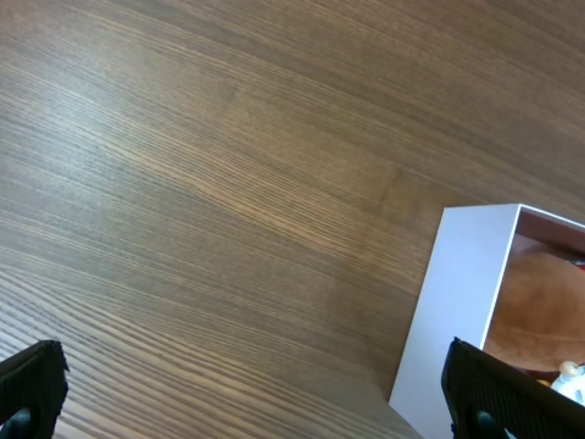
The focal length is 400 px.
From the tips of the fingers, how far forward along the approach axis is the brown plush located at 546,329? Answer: Moving straight along its axis, the tool tip reaches the level of the brown plush located at 546,329 after 15.8 cm.
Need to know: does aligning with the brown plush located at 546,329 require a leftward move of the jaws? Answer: no
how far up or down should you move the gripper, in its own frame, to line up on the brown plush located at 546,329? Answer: For the arm to point straight at the brown plush located at 546,329, its up/down shift in the gripper's own frame is 13.2 cm down.
